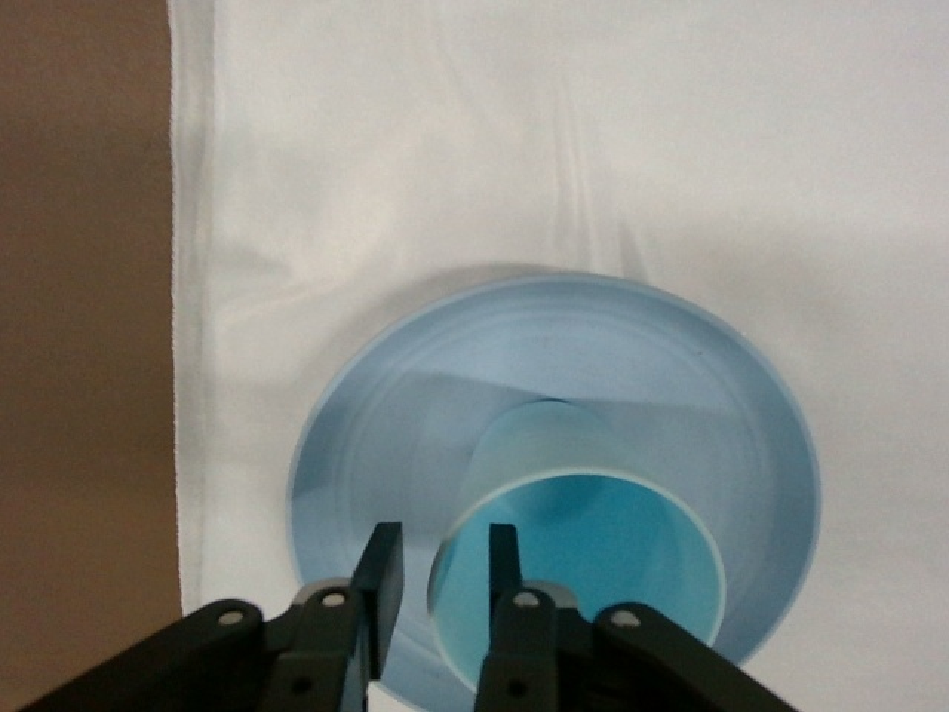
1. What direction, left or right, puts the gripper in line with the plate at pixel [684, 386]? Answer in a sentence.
For alignment with the plate at pixel [684, 386], the direction of travel is right.
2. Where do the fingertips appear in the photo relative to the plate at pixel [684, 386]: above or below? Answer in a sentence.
In the photo, the fingertips are below the plate at pixel [684, 386].
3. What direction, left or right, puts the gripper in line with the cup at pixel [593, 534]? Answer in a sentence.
For alignment with the cup at pixel [593, 534], the direction of travel is right.
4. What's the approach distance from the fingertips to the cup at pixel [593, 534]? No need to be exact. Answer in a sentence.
The gripper's remaining advance to be level with the cup at pixel [593, 534] is 2 in.
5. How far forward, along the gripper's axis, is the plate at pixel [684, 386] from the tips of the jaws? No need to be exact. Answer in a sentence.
Measured along the approach axis, the fingertips are short of the plate at pixel [684, 386] by 2 in.
